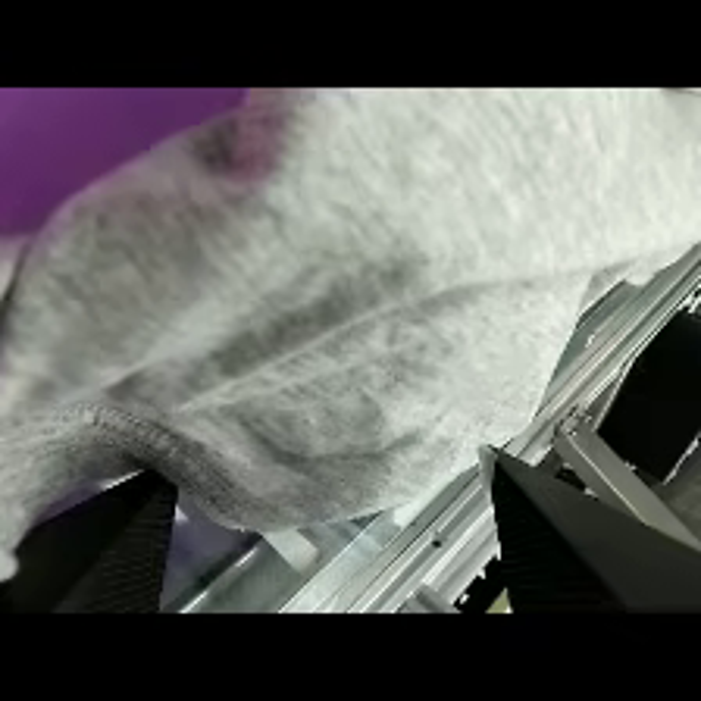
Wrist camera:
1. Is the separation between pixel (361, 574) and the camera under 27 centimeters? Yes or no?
no
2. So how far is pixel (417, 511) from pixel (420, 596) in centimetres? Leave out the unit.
8.3
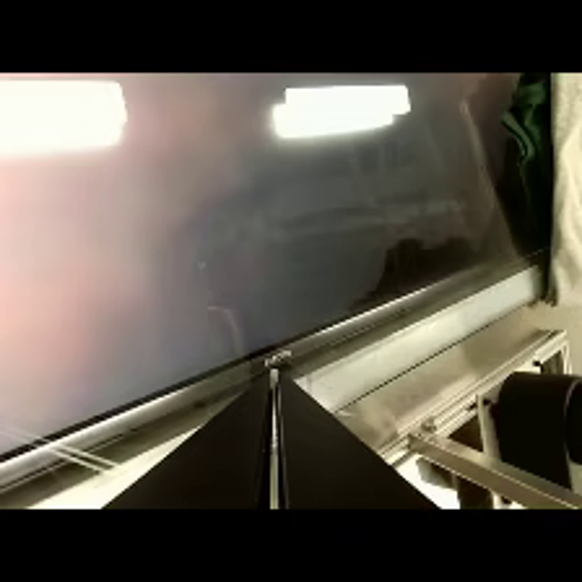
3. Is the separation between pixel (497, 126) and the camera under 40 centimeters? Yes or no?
no
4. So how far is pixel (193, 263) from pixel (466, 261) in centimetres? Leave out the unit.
37.8
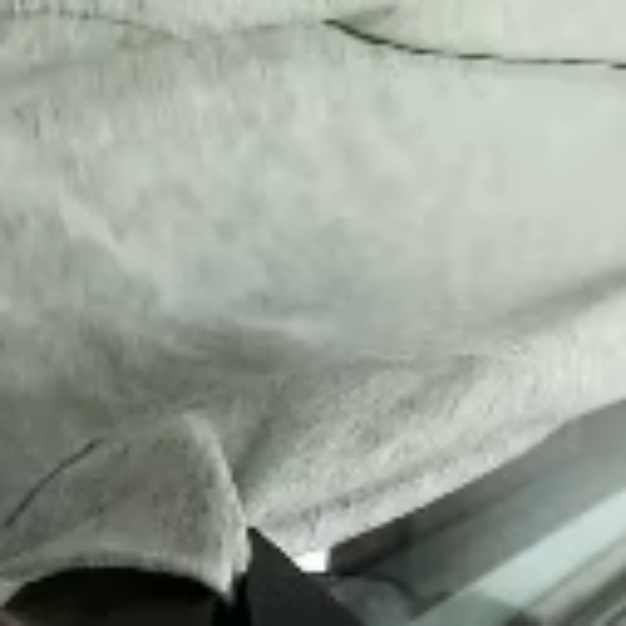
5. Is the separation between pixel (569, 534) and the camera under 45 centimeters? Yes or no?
no
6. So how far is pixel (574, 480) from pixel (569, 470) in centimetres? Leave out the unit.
1.0
